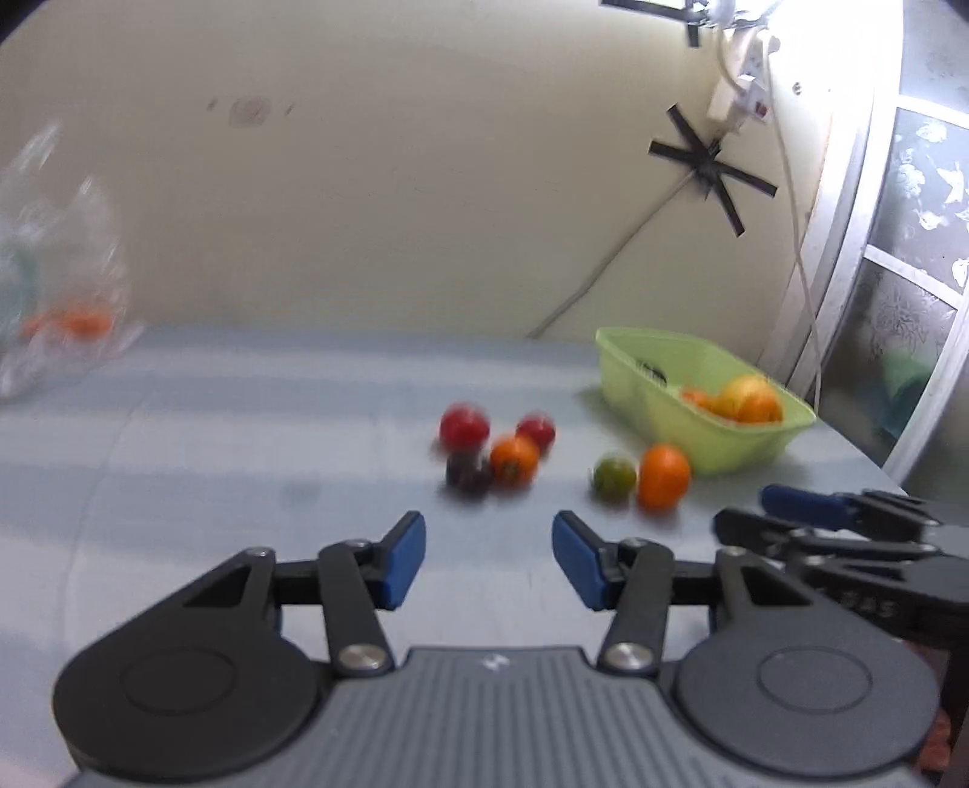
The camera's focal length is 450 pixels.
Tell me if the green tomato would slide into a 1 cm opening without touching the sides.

no

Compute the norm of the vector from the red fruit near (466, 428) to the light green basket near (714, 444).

17 cm

